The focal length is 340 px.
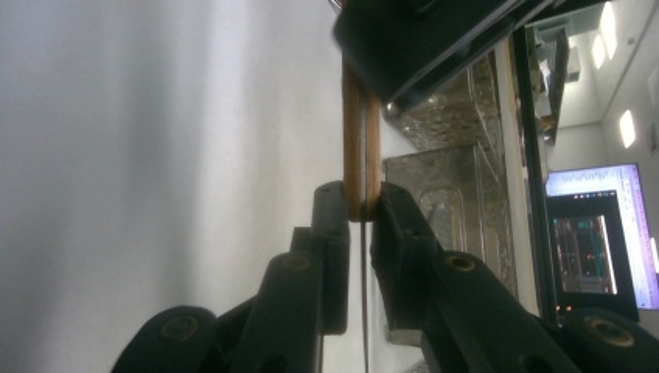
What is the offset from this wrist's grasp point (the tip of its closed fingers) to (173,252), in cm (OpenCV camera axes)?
(-6.2, 1.6, 0.3)

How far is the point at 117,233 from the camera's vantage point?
100mm

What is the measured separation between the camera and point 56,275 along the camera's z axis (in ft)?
0.284

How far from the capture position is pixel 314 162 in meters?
0.198

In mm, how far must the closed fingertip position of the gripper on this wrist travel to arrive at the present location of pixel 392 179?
173

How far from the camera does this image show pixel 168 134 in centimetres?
11.9

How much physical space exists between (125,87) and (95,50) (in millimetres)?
12

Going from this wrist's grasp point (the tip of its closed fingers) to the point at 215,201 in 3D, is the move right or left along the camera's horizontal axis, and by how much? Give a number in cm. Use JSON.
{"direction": "left", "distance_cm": 5.4}

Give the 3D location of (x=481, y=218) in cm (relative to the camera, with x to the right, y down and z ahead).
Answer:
(10.7, 2.2, 23.7)

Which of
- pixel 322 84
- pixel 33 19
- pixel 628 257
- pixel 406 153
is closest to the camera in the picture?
pixel 33 19

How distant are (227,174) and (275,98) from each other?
5.4 cm

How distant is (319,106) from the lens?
0.687ft

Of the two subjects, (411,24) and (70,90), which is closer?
(411,24)

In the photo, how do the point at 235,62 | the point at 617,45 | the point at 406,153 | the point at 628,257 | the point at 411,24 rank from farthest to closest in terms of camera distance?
the point at 617,45
the point at 628,257
the point at 406,153
the point at 235,62
the point at 411,24

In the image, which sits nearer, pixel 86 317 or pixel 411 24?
pixel 411 24

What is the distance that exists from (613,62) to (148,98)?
4672 millimetres

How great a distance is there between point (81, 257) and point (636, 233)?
4.327m

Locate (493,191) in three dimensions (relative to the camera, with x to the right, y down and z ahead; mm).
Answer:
(202, 7, 415)

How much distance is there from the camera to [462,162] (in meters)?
0.253

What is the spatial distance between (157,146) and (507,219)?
46.0cm

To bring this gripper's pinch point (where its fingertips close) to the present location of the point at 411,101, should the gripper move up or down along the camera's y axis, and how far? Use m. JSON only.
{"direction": "up", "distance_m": 0.028}

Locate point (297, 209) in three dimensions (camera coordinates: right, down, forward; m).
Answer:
(-0.017, 0.012, 0.180)

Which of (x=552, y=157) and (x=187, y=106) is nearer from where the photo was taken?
(x=187, y=106)

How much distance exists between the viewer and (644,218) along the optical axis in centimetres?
317.1

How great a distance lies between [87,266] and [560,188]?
423.3 cm

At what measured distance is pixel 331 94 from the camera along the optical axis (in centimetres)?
22.6

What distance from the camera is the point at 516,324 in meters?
0.053
